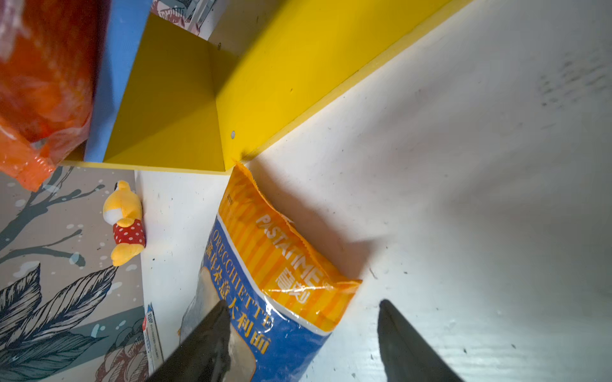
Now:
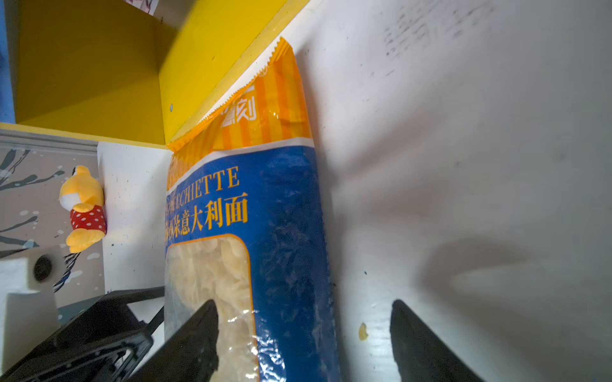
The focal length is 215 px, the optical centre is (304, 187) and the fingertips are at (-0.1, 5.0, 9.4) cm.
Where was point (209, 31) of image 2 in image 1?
[285, 62]
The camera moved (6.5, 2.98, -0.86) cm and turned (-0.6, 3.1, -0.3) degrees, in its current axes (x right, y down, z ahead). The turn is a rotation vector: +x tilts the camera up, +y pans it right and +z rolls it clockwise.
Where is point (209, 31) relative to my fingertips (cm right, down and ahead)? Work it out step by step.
In image 1: (285, 62)
Lens distortion: small
Corrected for the turn = (285, 62) rotated by (0.6, -3.1, 0.3) degrees = (274, 58)
Parallax in x = 274 - 209 = 65 px
Pixels from centre = 274 - 304 = -30 px
Depth = (focal length · move right - pixels from centre · move ahead) / parallax = (215 · 6.5 - (-30) · (-0.86)) / 65 = (1397.5 - 25.8) / 65 = 1371.7 / 65 = 21.1 cm
Right of the camera ≈ -9.4 cm
Down from the camera ≈ -14.4 cm
From the fingertips = (right, down, depth) - fingertips = (-9.4, -14.4, 21.1) - (-0.1, 5.0, 9.4) = (-9.3, -19.4, 11.7) cm
Would closing now pinch that exact spot? no
